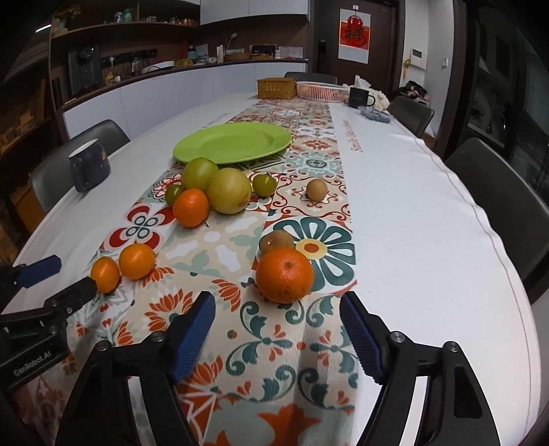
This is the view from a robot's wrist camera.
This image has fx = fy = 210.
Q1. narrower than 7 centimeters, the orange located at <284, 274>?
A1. yes

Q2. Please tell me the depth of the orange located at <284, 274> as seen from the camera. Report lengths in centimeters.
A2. About 13.9 centimeters.

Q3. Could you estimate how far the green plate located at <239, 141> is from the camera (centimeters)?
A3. Estimated at 37.7 centimeters.

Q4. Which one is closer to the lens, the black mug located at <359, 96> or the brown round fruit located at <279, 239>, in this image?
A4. Should be the brown round fruit.

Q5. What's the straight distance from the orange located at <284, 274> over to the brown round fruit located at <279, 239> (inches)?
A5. Roughly 1.6 inches in a straight line.

